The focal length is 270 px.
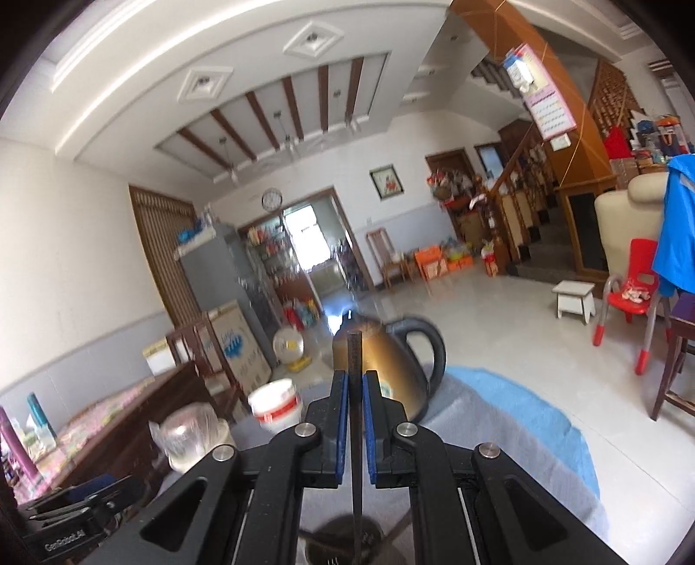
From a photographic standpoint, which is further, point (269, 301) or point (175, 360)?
point (269, 301)

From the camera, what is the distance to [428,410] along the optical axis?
47.0 centimetres

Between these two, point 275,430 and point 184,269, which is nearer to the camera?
point 275,430

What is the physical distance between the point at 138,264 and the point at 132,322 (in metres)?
0.638

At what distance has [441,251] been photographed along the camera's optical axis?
13.406 ft

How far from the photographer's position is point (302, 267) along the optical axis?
4594 mm

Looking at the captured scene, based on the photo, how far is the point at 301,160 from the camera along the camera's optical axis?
13.674 ft

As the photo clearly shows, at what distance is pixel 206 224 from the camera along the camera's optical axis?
8.724 feet

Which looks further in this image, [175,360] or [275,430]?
[175,360]

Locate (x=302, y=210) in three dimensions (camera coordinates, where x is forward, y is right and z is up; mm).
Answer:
(4587, -883, 1745)

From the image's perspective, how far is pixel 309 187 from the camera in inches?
169.51

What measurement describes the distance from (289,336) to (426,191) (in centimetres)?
365.9

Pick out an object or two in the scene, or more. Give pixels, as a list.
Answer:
- thin dark utensil (355, 417)

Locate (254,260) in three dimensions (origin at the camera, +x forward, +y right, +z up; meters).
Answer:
(3.831, -1.475, 0.707)

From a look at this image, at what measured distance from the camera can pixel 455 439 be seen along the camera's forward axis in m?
0.373

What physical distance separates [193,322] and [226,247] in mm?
1455

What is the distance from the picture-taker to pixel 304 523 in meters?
0.303

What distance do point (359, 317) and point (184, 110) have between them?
2549 millimetres
